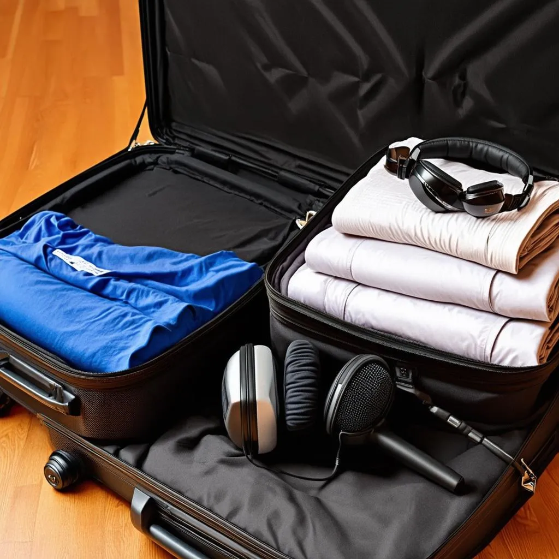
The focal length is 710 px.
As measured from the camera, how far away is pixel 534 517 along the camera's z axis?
1.03m

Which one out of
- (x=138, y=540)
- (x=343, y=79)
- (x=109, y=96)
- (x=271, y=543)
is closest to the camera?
(x=271, y=543)

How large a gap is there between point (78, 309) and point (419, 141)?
0.62 m

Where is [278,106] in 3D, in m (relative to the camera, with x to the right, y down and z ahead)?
(0.00, -0.35, 1.42)

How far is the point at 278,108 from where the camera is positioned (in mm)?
1429

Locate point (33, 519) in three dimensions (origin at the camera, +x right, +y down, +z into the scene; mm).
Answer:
(-372, 362, 1071)

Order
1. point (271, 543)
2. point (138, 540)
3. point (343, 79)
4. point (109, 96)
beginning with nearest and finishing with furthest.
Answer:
point (271, 543) → point (138, 540) → point (343, 79) → point (109, 96)

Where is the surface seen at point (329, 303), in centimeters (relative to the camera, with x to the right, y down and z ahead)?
(7, 4, 105)

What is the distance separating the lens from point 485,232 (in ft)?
3.05

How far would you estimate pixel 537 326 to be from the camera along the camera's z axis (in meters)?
0.92

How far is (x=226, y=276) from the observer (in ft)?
3.83

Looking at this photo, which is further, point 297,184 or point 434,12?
point 297,184

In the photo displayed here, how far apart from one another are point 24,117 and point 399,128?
4.31ft

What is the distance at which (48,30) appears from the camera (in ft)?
8.70

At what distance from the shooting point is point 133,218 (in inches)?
56.4

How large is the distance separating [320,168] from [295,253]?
1.10 feet

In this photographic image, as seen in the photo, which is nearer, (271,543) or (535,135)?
(271,543)

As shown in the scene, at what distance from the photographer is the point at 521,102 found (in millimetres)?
1086

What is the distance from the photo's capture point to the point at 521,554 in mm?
982

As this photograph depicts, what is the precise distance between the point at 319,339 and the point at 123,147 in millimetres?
1133

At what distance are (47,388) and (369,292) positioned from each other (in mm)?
503

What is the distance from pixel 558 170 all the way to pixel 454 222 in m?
0.26

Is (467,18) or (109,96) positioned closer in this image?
(467,18)
